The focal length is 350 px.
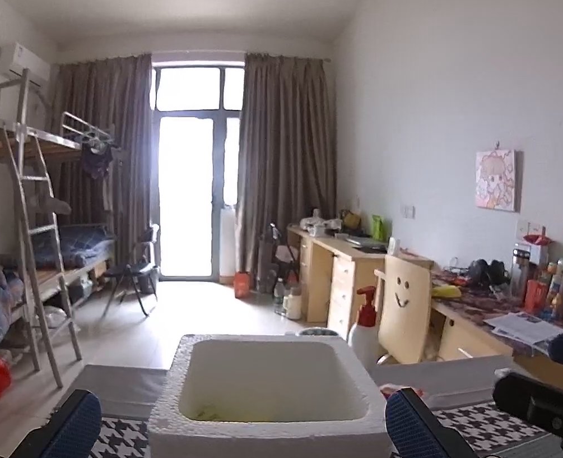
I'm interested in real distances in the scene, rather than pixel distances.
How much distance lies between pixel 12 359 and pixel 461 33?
3316 mm

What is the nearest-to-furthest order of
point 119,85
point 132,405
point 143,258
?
point 132,405 → point 143,258 → point 119,85

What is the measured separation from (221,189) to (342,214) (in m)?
1.444

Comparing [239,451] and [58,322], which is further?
[58,322]

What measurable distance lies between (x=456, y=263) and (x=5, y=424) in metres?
2.458

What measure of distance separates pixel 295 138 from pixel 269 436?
3.849 meters

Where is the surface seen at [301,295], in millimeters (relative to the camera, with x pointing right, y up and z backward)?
(176, -567, -2922)

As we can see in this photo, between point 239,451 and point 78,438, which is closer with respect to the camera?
point 78,438

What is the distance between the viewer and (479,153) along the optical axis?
1.599 m

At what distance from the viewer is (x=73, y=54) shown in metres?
3.288

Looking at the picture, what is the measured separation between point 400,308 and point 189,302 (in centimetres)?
236.7

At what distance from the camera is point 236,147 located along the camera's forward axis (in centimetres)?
393.7

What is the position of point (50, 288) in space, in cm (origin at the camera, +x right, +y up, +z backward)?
(-152.2, -33.8, -189.1)

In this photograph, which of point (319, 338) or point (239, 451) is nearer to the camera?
point (239, 451)

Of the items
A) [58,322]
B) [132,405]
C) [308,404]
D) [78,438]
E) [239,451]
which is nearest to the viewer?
[78,438]

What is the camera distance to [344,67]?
11.642ft

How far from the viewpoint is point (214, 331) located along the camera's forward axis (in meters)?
2.542

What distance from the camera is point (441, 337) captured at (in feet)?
3.663

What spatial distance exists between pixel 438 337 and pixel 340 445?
3.616ft

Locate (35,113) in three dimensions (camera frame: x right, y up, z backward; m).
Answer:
(-2.669, 1.452, -3.019)

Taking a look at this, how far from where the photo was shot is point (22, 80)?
145.2 cm

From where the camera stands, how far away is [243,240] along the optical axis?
12.528 ft

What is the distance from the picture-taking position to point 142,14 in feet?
10.014
